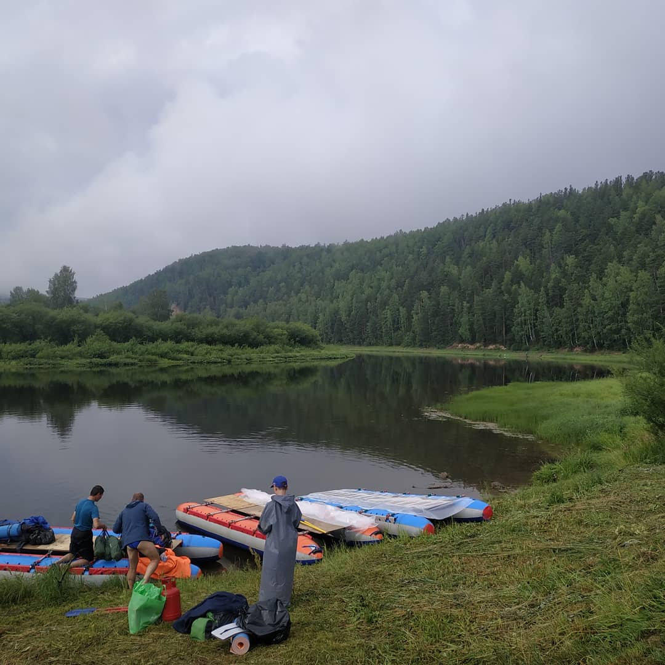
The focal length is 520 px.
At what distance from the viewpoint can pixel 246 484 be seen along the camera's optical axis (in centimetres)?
2372

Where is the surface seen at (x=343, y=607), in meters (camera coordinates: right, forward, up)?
(0.16, 7.89, -4.16)

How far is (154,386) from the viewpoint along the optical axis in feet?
198

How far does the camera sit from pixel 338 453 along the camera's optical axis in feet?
96.2

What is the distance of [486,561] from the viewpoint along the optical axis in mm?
9008

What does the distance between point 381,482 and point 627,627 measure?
18618 mm

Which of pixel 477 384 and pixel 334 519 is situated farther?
pixel 477 384

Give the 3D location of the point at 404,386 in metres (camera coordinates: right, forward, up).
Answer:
(8.40, 60.56, -6.26)

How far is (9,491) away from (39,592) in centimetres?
1481

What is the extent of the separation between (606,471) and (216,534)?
12.6m

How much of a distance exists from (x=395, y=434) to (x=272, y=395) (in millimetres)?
21470

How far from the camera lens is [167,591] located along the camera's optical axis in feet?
25.8

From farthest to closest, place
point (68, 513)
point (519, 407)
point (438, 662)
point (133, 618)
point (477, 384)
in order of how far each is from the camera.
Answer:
1. point (477, 384)
2. point (519, 407)
3. point (68, 513)
4. point (133, 618)
5. point (438, 662)

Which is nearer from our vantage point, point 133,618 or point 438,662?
point 438,662

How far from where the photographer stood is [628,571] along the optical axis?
731 cm

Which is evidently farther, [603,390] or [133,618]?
[603,390]

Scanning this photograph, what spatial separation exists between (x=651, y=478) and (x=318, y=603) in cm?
937

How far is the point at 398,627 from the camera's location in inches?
269

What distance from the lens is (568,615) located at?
6367 mm

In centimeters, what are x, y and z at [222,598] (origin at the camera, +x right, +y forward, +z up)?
(-162, 768, -391)

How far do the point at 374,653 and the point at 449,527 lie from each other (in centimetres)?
707

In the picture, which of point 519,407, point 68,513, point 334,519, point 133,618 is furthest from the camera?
point 519,407

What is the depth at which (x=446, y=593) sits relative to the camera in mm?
7695
